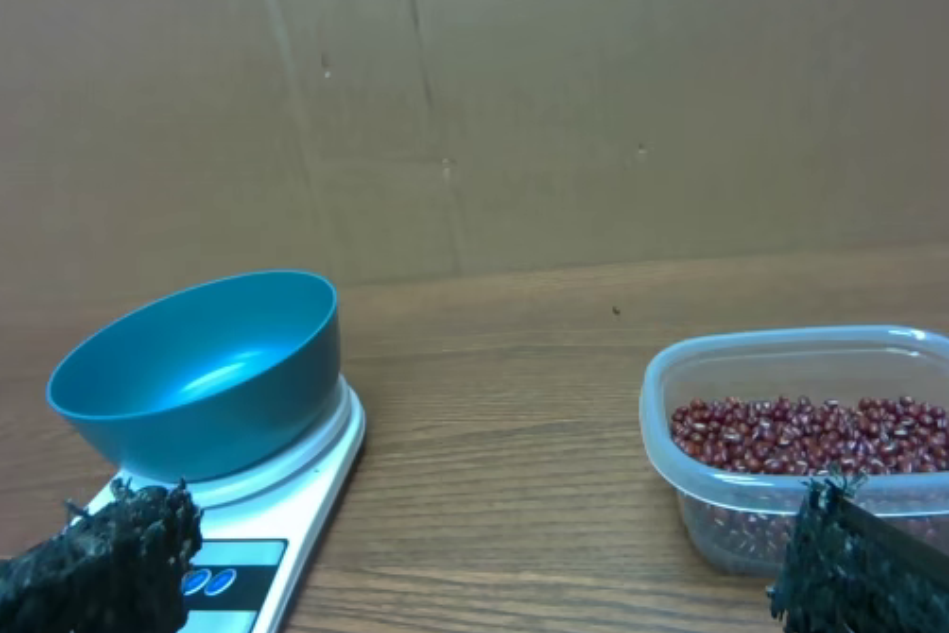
Prompt: Do you know how far the fingertips are from the tub @ (x=844, y=341)?
Response: 290 millimeters

